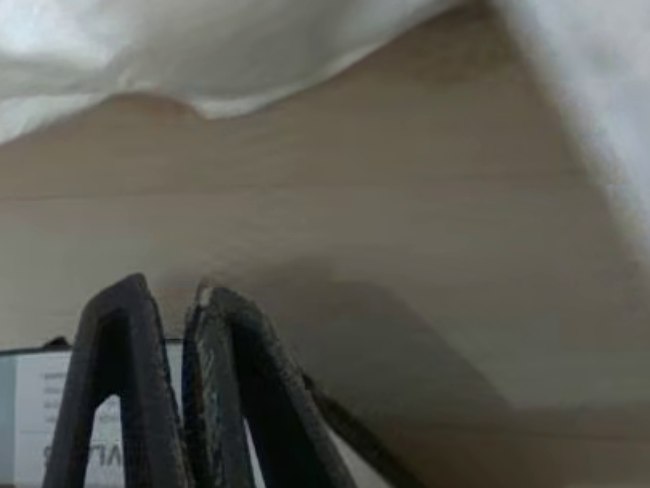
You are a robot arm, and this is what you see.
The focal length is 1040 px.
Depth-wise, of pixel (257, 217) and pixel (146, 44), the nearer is pixel (146, 44).
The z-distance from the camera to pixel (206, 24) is 41 cm.
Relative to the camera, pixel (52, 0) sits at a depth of 42 cm.
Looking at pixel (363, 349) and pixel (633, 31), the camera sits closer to pixel (633, 31).
